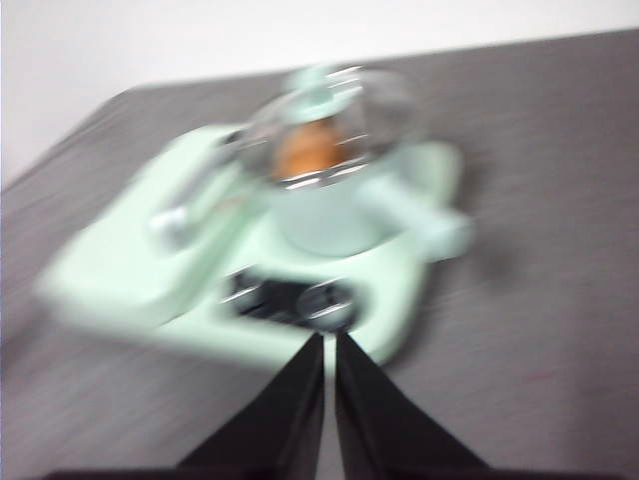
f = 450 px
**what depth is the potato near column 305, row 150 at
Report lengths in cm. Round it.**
It's 37 cm away.

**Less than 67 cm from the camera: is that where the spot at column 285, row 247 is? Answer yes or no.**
yes

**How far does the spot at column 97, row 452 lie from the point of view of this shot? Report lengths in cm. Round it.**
It's 39 cm away.

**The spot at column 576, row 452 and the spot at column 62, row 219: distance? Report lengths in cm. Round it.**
It's about 71 cm.

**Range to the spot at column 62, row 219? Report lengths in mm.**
I'd estimate 690 mm.

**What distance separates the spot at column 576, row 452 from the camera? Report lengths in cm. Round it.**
About 29 cm from the camera.

